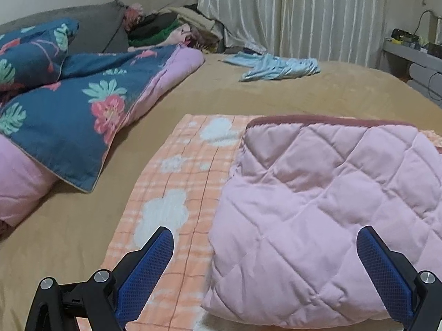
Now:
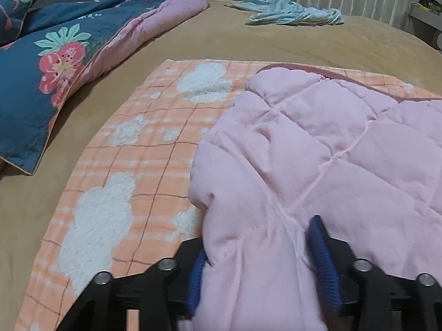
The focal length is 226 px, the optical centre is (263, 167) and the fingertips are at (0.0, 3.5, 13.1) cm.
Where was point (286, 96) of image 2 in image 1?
[275, 142]
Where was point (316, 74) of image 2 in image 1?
[297, 123]
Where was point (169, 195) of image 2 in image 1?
[211, 199]
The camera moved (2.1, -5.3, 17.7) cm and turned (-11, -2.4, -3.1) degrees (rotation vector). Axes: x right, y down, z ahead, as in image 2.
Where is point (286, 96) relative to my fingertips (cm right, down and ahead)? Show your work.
In image 1: (275, 142)
Lens distortion: small
Without the rotation = (275, 142) rotated by (11, 2.4, 3.1) degrees = (288, 97)
Shift in x = 288 - 286 = 2 px, too small to triangulate
Estimated depth ≈ 18.8 cm
Right of the camera ≈ 1.9 cm
Down from the camera ≈ -6.1 cm
From the fingertips = (right, down, depth) - fingertips = (1.9, -6.1, 18.8) - (0.0, 3.5, 13.1) = (1.9, -9.6, 5.7) cm
If I closed now, would that point be between the fingertips? no
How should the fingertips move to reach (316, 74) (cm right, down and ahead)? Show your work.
In image 1: (297, 123)
Lens distortion: too large to triangulate
Estimated depth ≈ 21.1 cm
Right of the camera ≈ 5.4 cm
Down from the camera ≈ -9.4 cm
From the fingertips = (right, down, depth) - fingertips = (5.4, -9.4, 21.1) - (0.0, 3.5, 13.1) = (5.4, -12.9, 8.0) cm
If I closed now, would that point be between the fingertips? no
